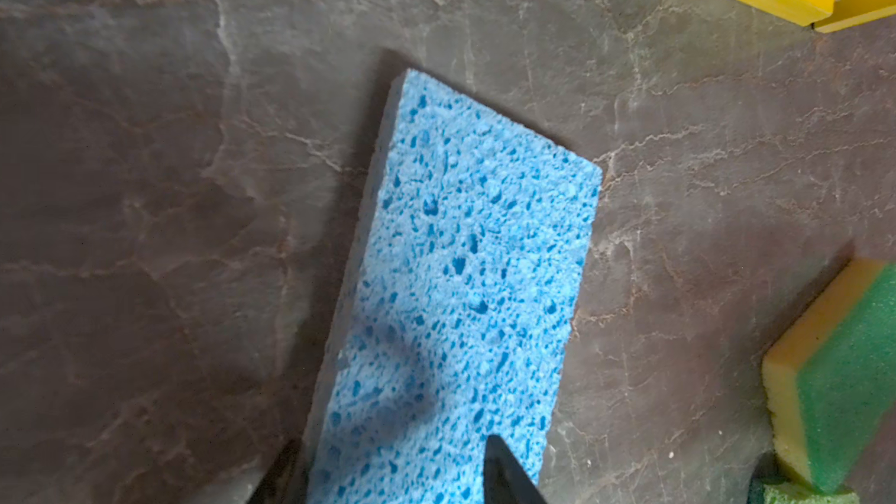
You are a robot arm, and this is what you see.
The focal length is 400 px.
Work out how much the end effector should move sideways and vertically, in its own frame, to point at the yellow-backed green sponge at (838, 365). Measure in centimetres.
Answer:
Right by 22.1 centimetres, then down by 5.7 centimetres.
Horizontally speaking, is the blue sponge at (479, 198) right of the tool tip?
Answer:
Yes.
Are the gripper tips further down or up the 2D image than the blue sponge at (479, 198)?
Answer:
Down.
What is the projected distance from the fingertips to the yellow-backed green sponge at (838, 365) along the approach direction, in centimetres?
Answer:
~8.6 centimetres.
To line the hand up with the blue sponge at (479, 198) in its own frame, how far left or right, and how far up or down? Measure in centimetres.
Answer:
Right by 2.3 centimetres, then up by 4.6 centimetres.
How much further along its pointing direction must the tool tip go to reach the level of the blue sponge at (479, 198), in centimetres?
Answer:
~4.1 centimetres.
